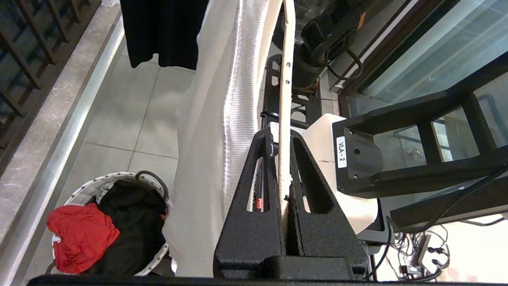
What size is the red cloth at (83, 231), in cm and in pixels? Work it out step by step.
True size ≈ 18.4 cm
Endpoints: (78, 205), (91, 265)
Apparent size = sqrt((91 - 78)^2 + (265 - 205)^2) = 61 px
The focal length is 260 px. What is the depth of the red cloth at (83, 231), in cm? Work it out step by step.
Distance = focal length * true size / apparent size = 260 * 18.4 / 61 = 78.4 cm
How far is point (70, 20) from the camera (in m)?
1.025
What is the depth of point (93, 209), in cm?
82.0
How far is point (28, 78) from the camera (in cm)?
89.6
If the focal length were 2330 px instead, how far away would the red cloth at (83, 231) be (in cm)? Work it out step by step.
Distance = focal length * true size / apparent size = 2330 * 18.4 / 61 = 702.8 cm
